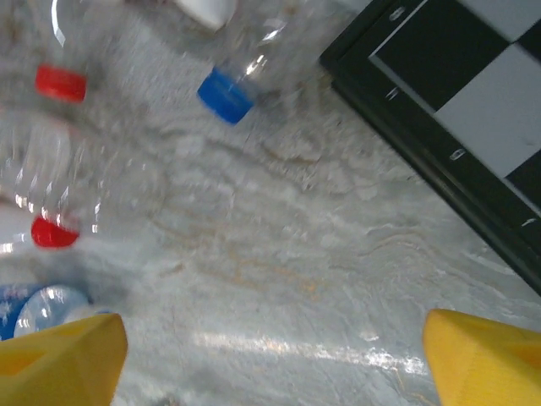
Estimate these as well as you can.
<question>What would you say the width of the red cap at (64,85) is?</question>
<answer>about 2.0 centimeters</answer>
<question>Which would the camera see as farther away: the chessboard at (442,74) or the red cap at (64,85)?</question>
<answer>the red cap</answer>
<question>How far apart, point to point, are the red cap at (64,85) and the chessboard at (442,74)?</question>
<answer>about 23.1 centimeters</answer>
